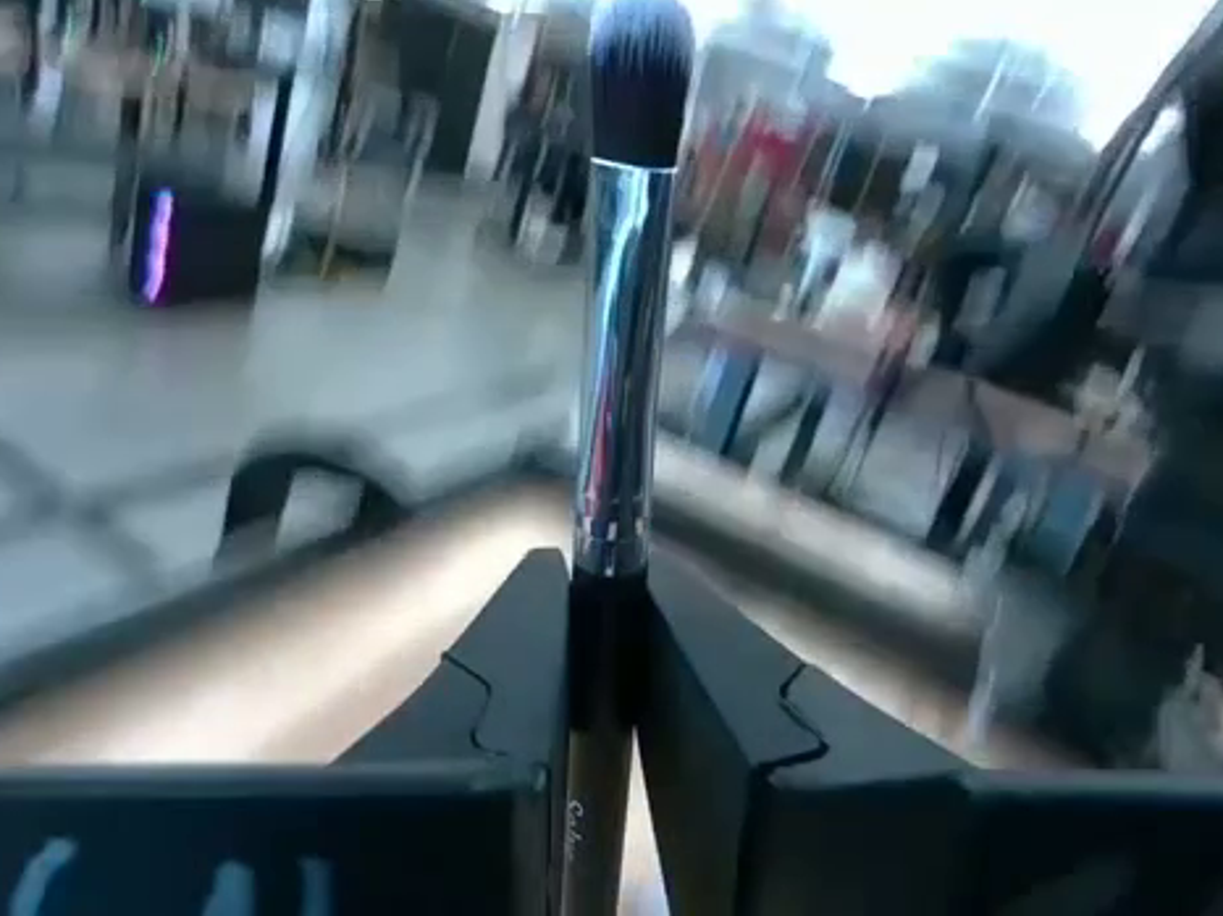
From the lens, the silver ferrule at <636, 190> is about 7.7 cm away.
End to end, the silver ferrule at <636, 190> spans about 4.0 cm.
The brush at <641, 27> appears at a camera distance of 7.2 cm.
